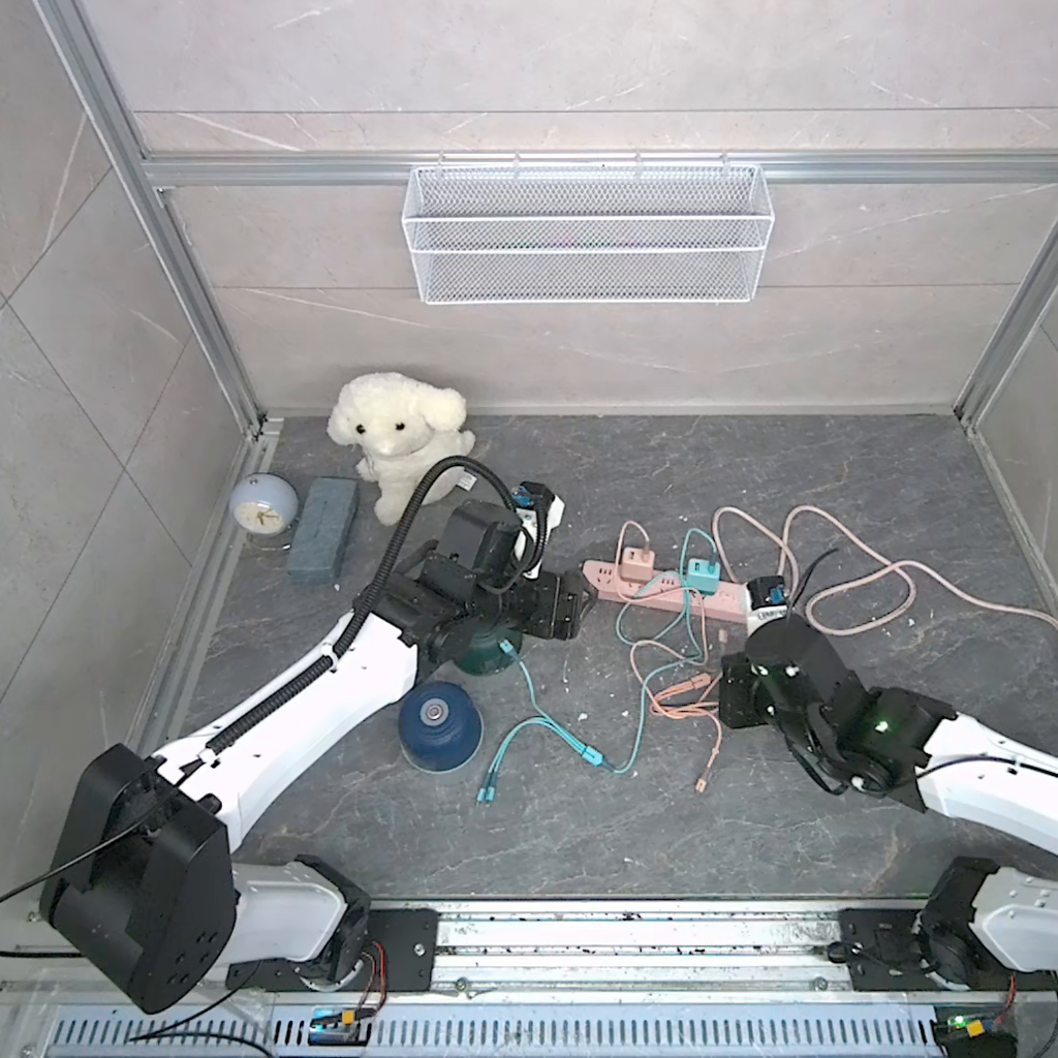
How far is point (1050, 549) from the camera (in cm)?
110.9
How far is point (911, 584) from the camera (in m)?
1.02
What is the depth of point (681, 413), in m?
1.24
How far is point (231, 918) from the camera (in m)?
0.46
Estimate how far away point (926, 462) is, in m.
1.17
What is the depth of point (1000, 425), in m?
1.23
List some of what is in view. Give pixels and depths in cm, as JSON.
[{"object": "pink charger plug", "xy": [638, 564], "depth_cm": 96.8}, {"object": "teal charging cable", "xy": [592, 756], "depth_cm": 86.8}, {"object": "green meat grinder", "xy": [478, 652], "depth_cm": 84.6}, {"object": "blue meat grinder", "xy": [439, 727], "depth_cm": 78.7}, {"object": "white wire mesh basket", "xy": [514, 246], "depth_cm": 95.6}, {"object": "grey blue sponge block", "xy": [324, 518], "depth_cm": 106.4}]
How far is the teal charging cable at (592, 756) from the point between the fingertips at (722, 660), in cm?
18.8
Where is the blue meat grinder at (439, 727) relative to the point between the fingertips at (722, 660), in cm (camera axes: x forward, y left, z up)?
-5.8, 30.7, -5.6
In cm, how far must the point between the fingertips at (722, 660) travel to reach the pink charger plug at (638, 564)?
17.7
